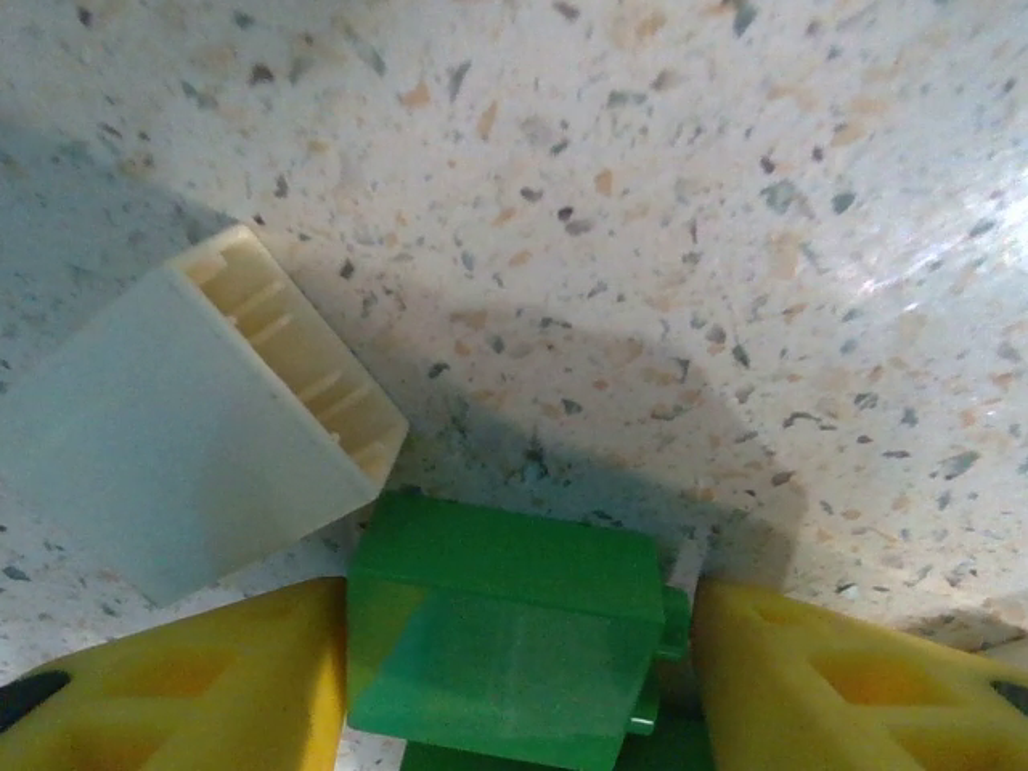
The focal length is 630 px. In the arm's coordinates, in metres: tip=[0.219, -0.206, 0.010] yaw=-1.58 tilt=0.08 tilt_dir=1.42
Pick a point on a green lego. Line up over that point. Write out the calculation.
Green lego: at (506, 635)
Where the gripper would land: (522, 614)
Offset right in the picture ≈ -0.001 m
Offset up in the picture ≈ 0.011 m (measured parallel to the ground, though from here the point appears below the landing spot)
Picture right, in the arm's axes = (cos(yaw), sin(yaw)) = (cos(-1.58), sin(-1.58)) = (-0.009, -1.000)
Picture up, in the arm's axes = (-sin(yaw), cos(yaw)) = (1.000, -0.009)
Move = offset right × picture right + offset up × picture up = -0.001 × (-0.009, -1.000) + 0.011 × (1.000, -0.009) = (0.011, 0.001) m
Goal = tip + move = (0.219, -0.206) + (0.011, 0.001) = (0.230, -0.205) m
Distance to move = √(0.011² + 0.001²) = 0.011 m
Lined up already (within 0.02 m)? 0.011 < 0.02, so yes
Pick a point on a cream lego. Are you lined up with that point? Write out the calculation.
Cream lego: at (177, 434)
Where the gripper would land: (522, 614)
Offset right in the picture ≈ -0.036 m
Offset up in the picture ≈ 0.038 m
Picture right, in the arm's axes = (cos(yaw), sin(yaw)) = (cos(-1.58), sin(-1.58)) = (-0.009, -1.000)
Picture up, in the arm's axes = (-sin(yaw), cos(yaw)) = (1.000, -0.009)
Move = offset right × picture right + offset up × picture up = -0.036 × (-0.009, -1.000) + 0.038 × (1.000, -0.009) = (0.038, 0.036) m
Goal = tip + move = (0.219, -0.206) + (0.038, 0.036) = (0.257, -0.170) m
Distance to move = √(0.038² + 0.036²) = 0.052 m
Lined up (within 0.02 m)? 0.052 ≥ 0.02, so no
